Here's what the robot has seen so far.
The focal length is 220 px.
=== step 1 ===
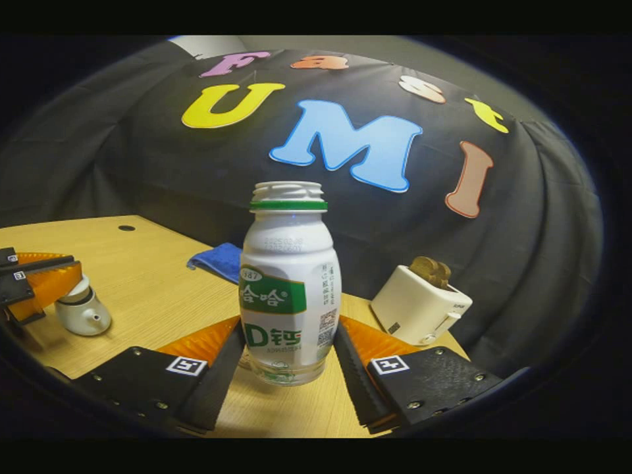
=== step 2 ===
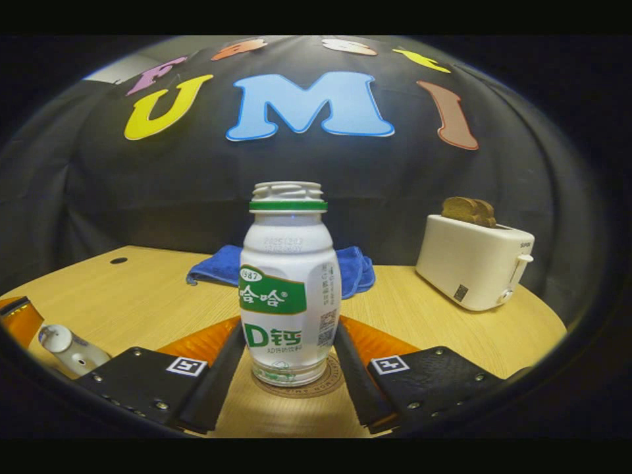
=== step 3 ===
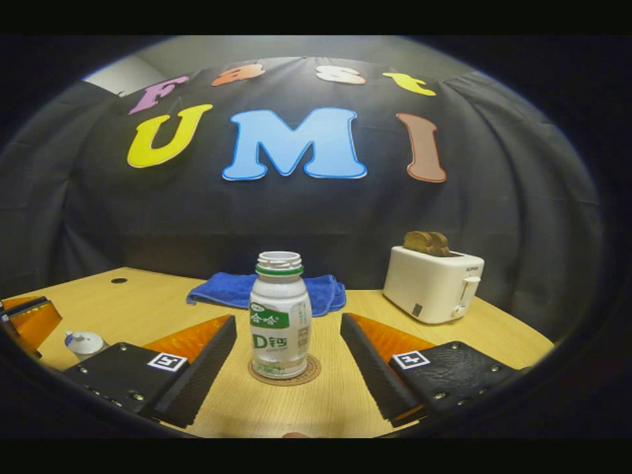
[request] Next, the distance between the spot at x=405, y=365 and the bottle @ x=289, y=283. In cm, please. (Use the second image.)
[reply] 6.9
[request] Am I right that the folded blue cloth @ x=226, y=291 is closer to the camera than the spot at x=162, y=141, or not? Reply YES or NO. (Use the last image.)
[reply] YES
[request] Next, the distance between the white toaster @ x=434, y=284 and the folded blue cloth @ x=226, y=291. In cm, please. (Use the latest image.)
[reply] 39.1
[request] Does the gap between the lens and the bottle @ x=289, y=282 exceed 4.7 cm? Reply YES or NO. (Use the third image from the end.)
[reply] YES
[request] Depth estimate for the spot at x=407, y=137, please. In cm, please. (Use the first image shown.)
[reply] 50.9
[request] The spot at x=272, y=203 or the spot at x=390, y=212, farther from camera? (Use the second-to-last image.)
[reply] spot at x=390, y=212
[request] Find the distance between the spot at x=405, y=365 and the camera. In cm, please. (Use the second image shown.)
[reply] 7.1
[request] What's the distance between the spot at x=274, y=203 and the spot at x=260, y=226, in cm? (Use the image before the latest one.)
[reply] 1.5
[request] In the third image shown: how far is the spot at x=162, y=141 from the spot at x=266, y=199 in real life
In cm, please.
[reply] 47.0
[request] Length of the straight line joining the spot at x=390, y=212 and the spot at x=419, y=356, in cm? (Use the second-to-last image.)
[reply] 43.7
